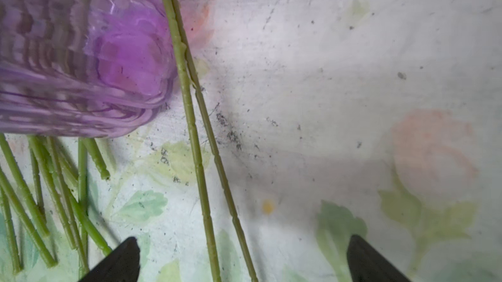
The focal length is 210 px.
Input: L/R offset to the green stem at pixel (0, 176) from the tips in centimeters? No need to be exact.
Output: left by 24
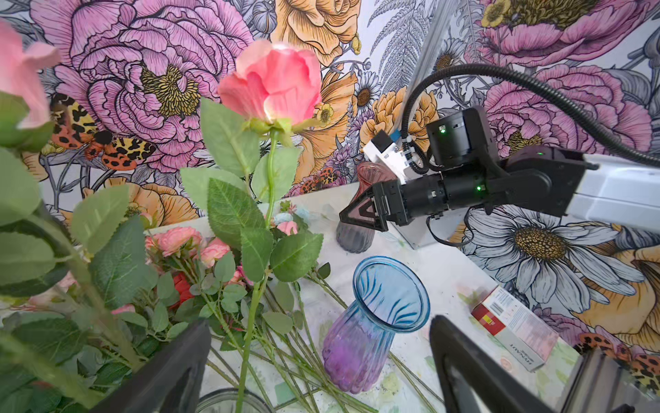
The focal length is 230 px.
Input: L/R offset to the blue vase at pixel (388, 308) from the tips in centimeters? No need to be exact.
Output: right by 10
